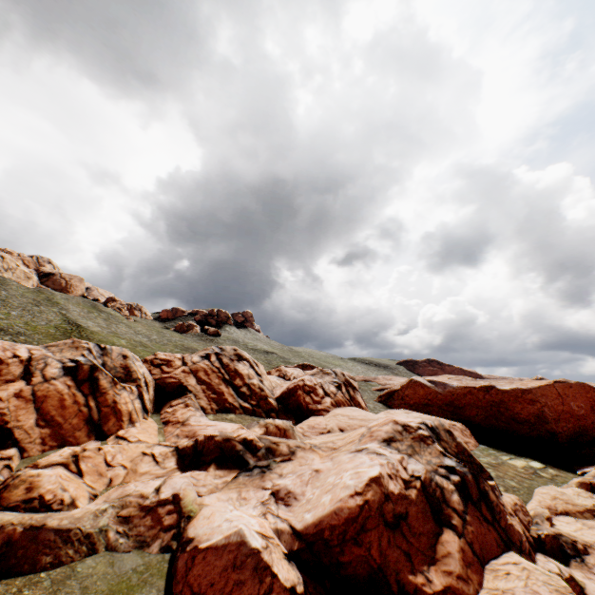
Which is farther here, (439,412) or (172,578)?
(439,412)

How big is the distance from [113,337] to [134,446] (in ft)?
124

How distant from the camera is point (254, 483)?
60.4 feet

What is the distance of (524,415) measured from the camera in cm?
4444

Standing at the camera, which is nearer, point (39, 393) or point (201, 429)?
point (39, 393)

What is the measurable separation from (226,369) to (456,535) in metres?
28.4

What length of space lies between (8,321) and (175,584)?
1970 inches

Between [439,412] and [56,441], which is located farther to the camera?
[439,412]

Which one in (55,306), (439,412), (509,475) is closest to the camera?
(509,475)

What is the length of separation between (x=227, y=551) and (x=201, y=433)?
12081mm

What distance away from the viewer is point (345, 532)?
12.5 meters

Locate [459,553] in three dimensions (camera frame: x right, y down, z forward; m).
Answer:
(7.05, 11.18, 13.33)

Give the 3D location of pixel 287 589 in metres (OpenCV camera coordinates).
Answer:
(-0.37, 10.76, 11.21)

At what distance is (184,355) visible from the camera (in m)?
37.6

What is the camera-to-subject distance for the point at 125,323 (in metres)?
68.1

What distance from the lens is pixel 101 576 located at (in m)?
12.1

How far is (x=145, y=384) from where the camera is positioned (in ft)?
98.0

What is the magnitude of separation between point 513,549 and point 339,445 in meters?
10.6

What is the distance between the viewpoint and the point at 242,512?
1524 cm

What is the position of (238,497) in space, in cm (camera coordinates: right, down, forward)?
(-334, 1128, 1712)

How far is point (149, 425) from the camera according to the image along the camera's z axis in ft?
85.8

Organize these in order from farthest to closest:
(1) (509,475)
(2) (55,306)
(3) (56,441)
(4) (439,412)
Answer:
(2) (55,306), (4) (439,412), (1) (509,475), (3) (56,441)

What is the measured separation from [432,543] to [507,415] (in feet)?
136
